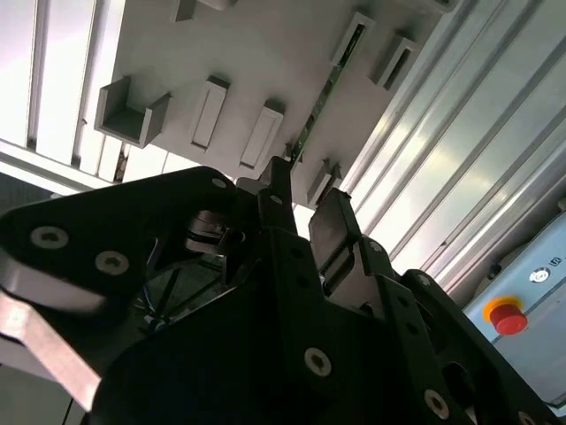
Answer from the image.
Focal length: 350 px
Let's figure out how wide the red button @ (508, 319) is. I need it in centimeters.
3
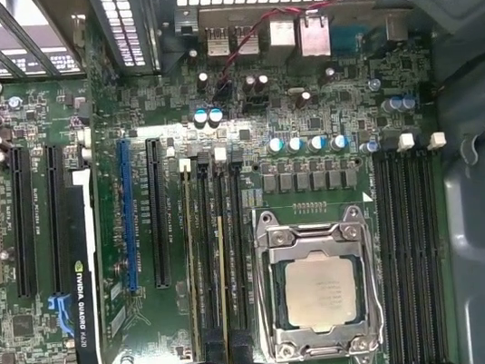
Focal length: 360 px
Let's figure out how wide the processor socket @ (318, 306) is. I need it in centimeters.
8
